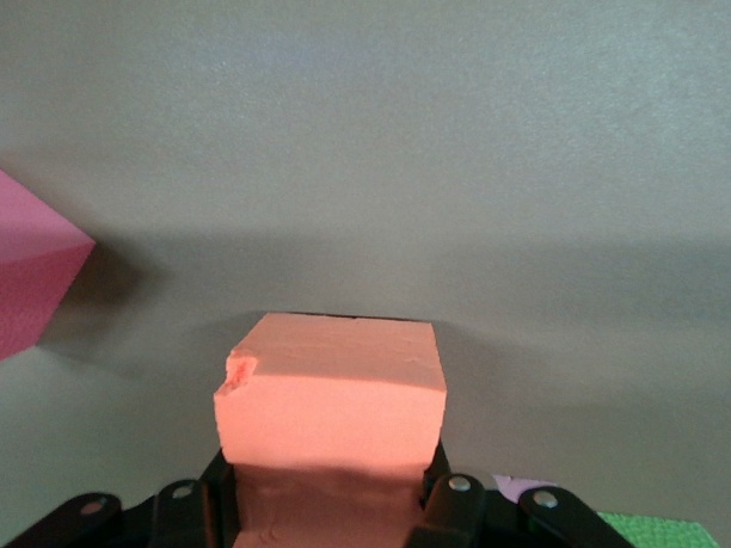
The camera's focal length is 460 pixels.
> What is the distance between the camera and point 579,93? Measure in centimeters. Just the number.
16.3
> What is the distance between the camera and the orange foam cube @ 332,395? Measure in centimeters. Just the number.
11.7
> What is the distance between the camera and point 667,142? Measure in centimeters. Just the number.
16.4
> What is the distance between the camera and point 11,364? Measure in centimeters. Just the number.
20.9
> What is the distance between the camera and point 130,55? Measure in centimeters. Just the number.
17.5
